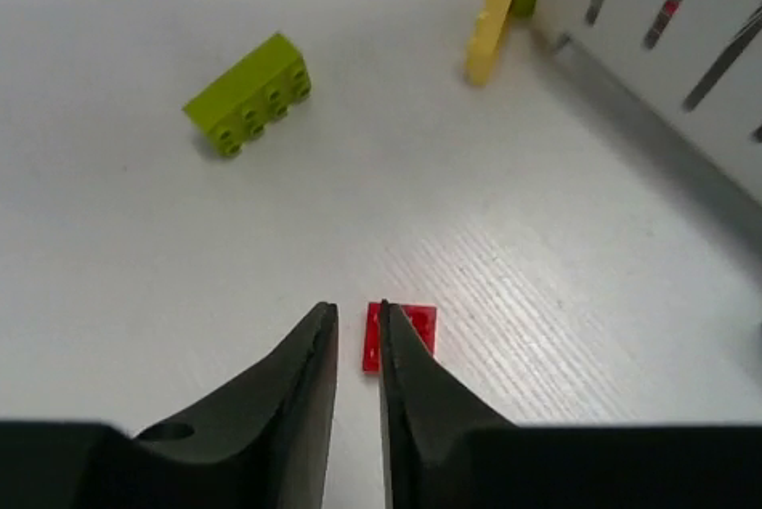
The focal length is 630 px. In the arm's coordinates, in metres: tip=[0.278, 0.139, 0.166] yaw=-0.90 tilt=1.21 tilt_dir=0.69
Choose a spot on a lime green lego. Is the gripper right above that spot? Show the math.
Lime green lego: at (252, 95)
Going straight down, the gripper lands at: (387, 389)
Gap right in the image ≈ -0.066 m
Gap up in the image ≈ 0.139 m
Image right, in the arm's axes = (cos(yaw), sin(yaw)) = (cos(-0.90), sin(-0.90)) = (0.622, -0.783)
Image up, in the arm's axes = (-sin(yaw), cos(yaw)) = (0.783, 0.622)
Move = gap right × image right + gap up × image up = -0.066 × (0.622, -0.783) + 0.139 × (0.783, 0.622) = (0.068, 0.138) m
Goal = tip + move = (0.278, 0.139) + (0.068, 0.138) = (0.346, 0.277) m
Distance to move = √(0.068² + 0.138²) = 0.154 m
Lined up (within 0.02 m)? 0.154 ≥ 0.02, so no
